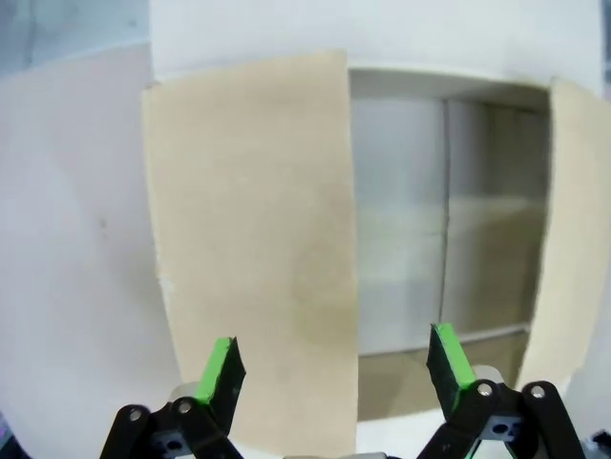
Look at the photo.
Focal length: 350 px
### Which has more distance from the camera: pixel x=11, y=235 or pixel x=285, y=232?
pixel x=11, y=235

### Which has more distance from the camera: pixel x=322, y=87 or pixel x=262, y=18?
pixel x=262, y=18

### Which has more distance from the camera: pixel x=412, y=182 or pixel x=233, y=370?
pixel x=412, y=182

